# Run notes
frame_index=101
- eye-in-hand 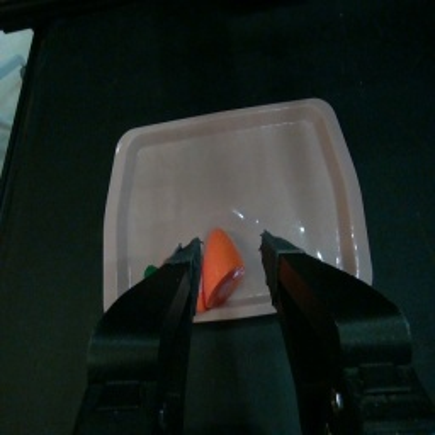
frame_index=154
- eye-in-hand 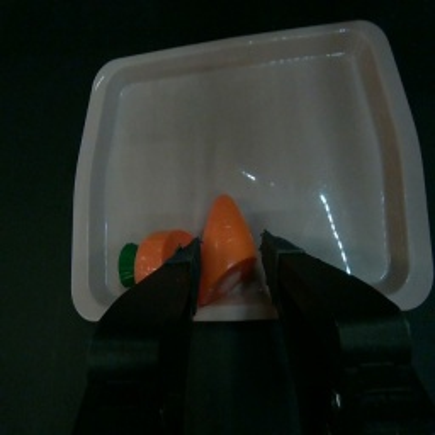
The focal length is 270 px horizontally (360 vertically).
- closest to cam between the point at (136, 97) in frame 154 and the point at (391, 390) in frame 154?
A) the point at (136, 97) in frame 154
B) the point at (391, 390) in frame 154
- B
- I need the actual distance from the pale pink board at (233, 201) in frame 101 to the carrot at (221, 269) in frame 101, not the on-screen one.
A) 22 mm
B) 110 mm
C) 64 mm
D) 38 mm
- C
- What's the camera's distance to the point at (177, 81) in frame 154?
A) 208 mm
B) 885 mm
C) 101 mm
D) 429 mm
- A
